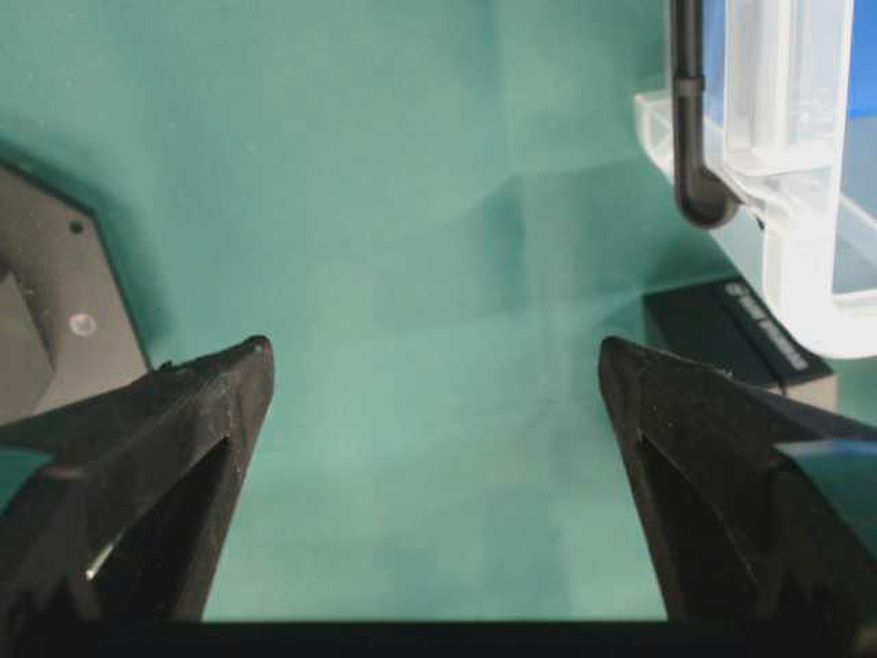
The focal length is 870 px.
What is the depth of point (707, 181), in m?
0.282
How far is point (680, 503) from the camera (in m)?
0.135
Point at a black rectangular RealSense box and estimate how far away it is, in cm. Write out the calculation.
Location: (714, 322)
Edge pixels: (651, 294), (826, 363)
Apparent size = sqrt((826 - 651)^2 + (363 - 294)^2) = 188 px
Actual size: about 8.7 cm
Distance = focal length * actual size / apparent size = 870 * 8.7 / 188 = 40.3 cm
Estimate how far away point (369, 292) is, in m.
0.408
